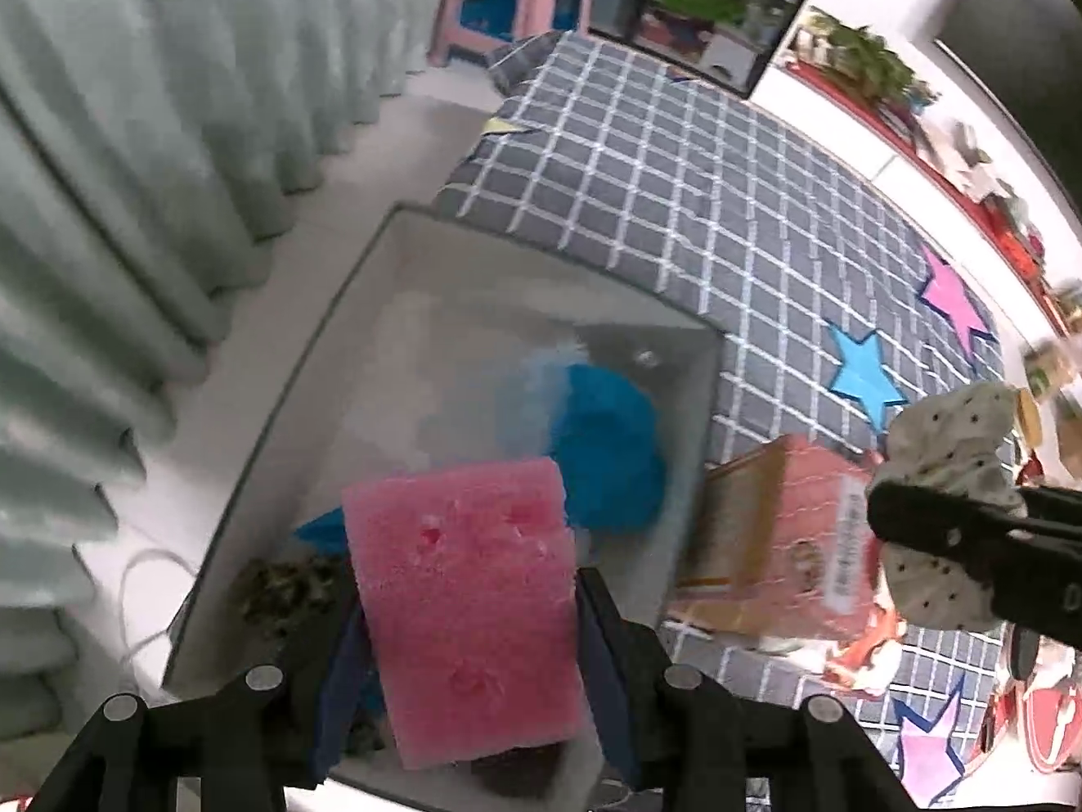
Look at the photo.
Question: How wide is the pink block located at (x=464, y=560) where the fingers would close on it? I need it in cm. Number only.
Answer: 4.4

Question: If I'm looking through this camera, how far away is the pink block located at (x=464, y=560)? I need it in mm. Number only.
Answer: 100

